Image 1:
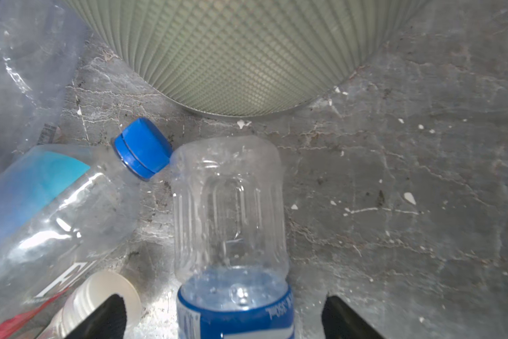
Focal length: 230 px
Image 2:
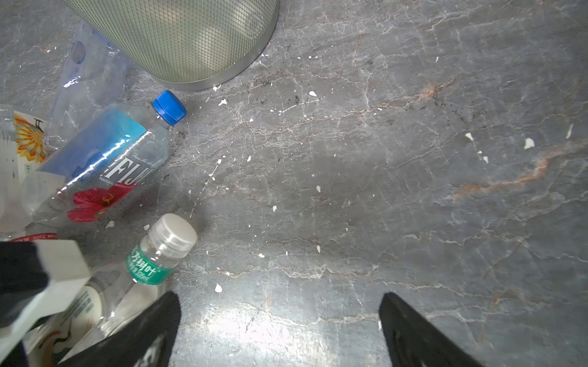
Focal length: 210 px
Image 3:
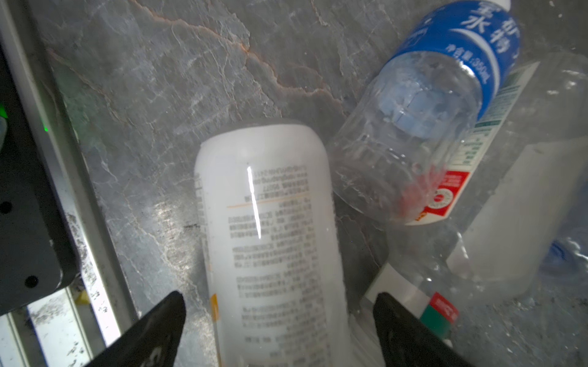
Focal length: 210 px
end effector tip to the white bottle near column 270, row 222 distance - 0.04 metres.
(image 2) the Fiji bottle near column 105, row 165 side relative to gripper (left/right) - Left.
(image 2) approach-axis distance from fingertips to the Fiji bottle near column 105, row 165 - 0.13 metres.
